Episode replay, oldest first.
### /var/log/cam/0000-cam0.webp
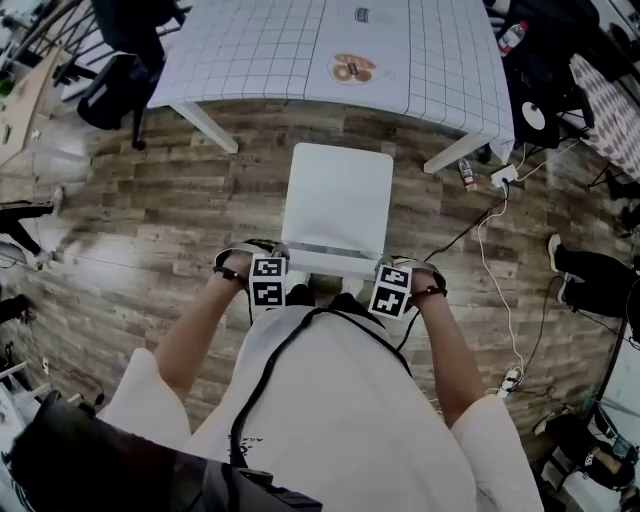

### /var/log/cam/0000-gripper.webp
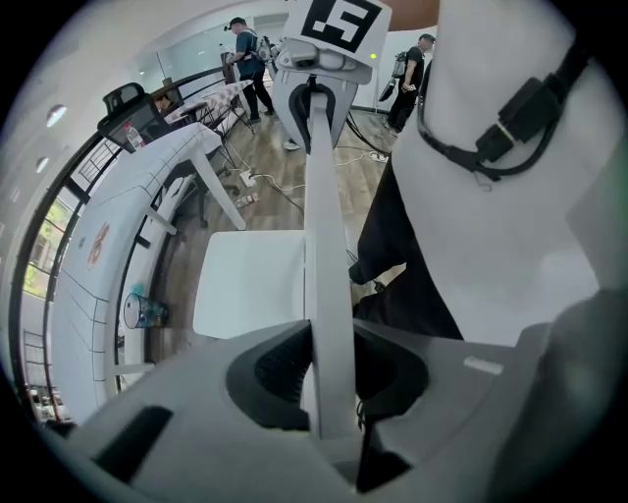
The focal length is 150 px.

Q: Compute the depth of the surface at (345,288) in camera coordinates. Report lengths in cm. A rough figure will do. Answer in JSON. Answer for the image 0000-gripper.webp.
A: {"answer_cm": 8}
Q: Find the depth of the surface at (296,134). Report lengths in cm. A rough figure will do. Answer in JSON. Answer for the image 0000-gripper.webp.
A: {"answer_cm": 17}
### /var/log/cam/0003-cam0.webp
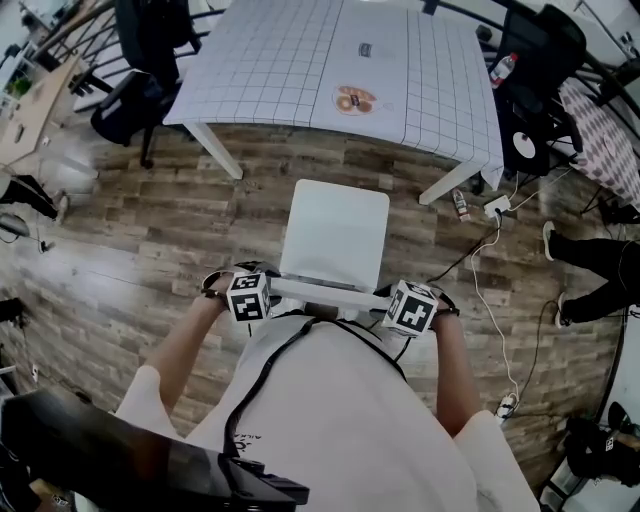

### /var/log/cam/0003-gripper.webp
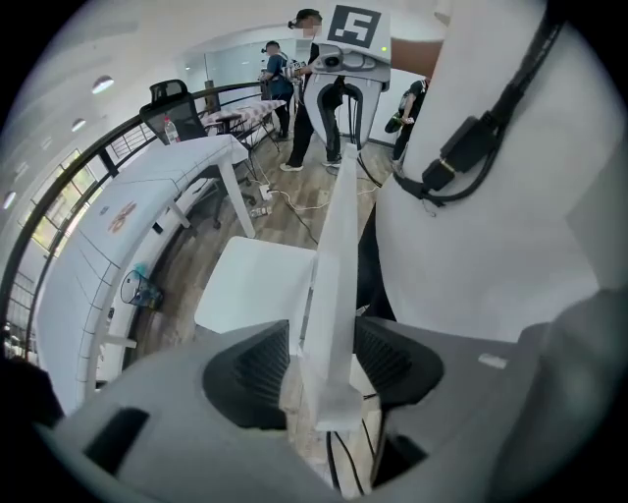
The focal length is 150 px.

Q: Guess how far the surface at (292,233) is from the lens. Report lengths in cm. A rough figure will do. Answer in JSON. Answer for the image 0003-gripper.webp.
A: {"answer_cm": 120}
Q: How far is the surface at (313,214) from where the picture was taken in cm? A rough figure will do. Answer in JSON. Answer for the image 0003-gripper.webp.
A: {"answer_cm": 133}
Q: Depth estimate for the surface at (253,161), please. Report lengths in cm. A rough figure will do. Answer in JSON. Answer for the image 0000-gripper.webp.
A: {"answer_cm": 141}
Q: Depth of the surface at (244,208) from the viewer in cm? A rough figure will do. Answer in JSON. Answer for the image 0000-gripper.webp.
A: {"answer_cm": 113}
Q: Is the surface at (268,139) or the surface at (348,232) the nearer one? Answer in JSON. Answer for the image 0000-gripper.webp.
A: {"answer": "surface at (348,232)"}
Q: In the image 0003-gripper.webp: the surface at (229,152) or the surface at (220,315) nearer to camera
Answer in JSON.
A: {"answer": "surface at (220,315)"}
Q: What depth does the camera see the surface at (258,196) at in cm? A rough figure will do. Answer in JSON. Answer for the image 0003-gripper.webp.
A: {"answer_cm": 140}
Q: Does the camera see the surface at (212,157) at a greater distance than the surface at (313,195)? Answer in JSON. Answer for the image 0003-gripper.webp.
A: {"answer": false}
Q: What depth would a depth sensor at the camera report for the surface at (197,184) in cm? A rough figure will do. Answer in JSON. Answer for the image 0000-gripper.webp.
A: {"answer_cm": 100}
